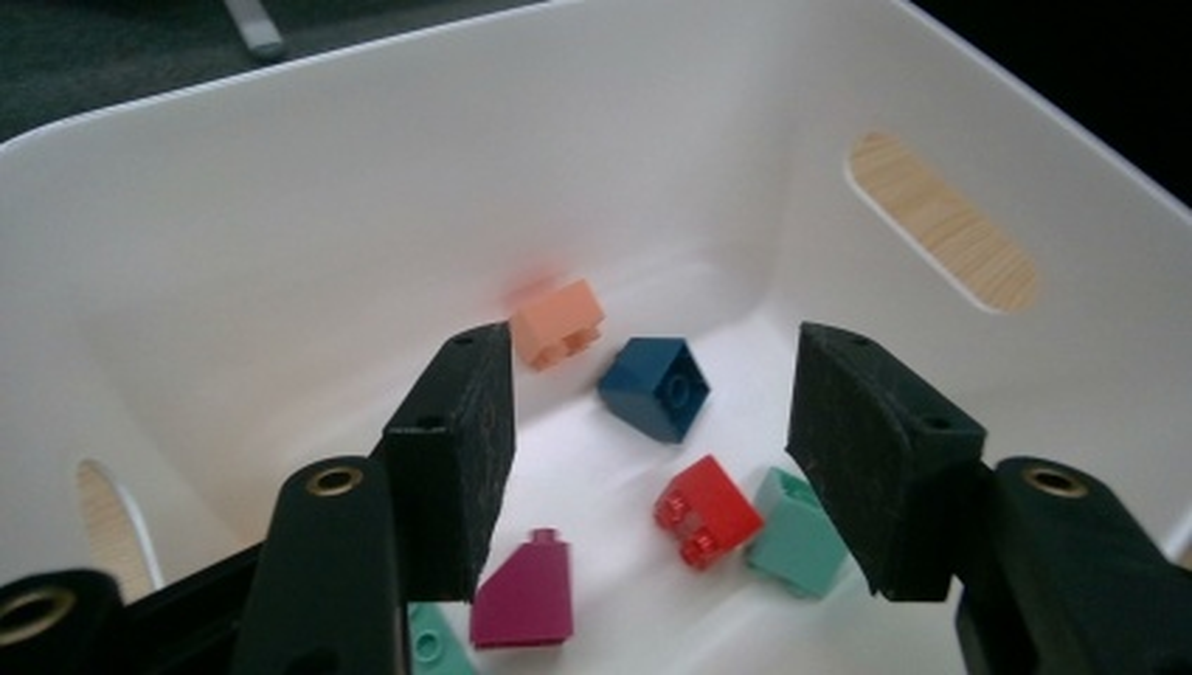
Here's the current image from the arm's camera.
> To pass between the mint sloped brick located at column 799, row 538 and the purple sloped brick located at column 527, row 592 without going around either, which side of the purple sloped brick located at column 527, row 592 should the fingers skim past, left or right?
right
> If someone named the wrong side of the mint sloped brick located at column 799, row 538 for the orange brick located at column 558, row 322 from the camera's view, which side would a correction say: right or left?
left
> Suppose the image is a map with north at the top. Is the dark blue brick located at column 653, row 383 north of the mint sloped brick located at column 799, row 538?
yes
